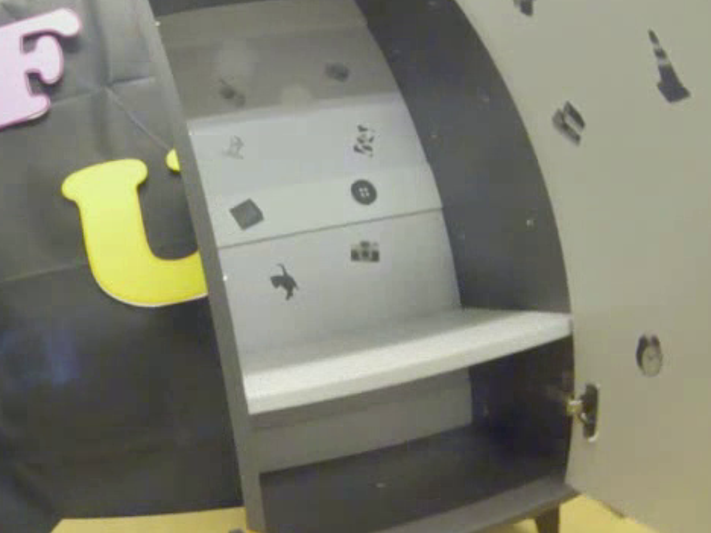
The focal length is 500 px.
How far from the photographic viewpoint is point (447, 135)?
0.68 meters

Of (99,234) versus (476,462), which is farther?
(99,234)

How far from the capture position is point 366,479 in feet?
1.94

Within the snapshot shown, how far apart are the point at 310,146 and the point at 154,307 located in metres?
0.41

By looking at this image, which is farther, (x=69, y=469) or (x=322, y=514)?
(x=69, y=469)

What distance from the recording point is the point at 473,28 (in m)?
0.50

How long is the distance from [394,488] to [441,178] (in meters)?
0.49

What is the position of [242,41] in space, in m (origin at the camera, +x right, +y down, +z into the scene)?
(-0.143, -0.416, 0.707)

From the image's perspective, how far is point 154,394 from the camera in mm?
755

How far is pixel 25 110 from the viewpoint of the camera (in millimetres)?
762

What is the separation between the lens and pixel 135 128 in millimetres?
822

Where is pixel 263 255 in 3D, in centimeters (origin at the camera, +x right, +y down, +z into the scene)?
(-12.9, -1.7, 67.7)

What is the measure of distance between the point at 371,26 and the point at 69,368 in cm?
86.6

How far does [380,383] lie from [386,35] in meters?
0.61

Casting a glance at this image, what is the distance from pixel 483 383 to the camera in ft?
2.35

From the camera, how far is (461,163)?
0.67 metres

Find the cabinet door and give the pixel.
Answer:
(657,204)
